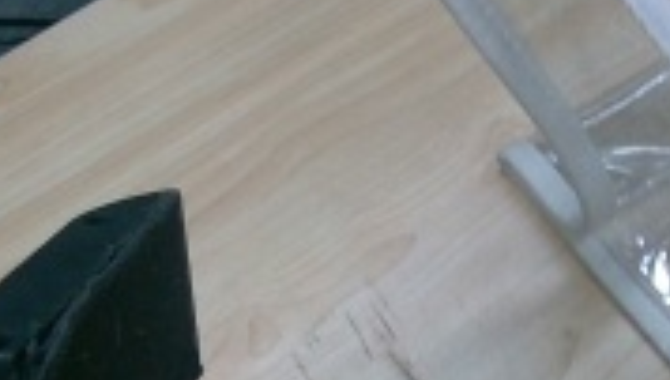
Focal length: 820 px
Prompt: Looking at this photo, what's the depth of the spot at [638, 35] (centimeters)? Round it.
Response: Approximately 28cm.

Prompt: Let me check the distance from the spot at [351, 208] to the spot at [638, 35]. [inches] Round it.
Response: Just about 5in.

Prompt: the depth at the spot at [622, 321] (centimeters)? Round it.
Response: Looks like 23cm.

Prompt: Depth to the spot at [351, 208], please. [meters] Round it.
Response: Somewhere near 0.28m.

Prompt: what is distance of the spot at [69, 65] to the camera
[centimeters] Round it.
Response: The camera is 36cm from the spot at [69, 65].

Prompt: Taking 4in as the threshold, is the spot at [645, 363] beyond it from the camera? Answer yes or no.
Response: Yes.

